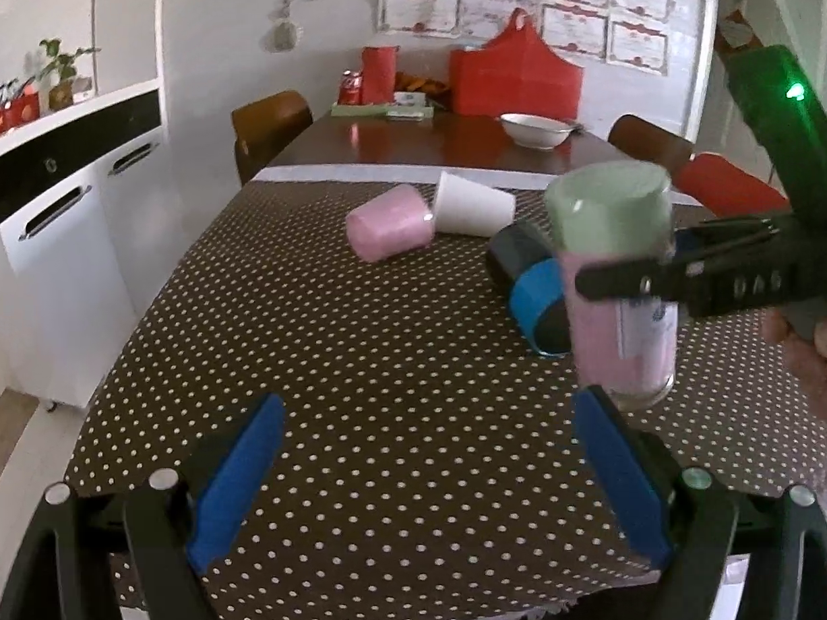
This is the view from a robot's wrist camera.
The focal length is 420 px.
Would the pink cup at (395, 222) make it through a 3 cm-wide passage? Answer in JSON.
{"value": false}

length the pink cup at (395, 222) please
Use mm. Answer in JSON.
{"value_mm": 88}

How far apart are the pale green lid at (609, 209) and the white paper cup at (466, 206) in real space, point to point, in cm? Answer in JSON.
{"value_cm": 28.3}

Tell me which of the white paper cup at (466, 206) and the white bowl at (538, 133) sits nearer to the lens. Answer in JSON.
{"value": "white paper cup"}

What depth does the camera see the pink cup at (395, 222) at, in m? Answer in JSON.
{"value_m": 0.402}

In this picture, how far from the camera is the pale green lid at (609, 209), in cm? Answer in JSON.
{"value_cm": 17.5}

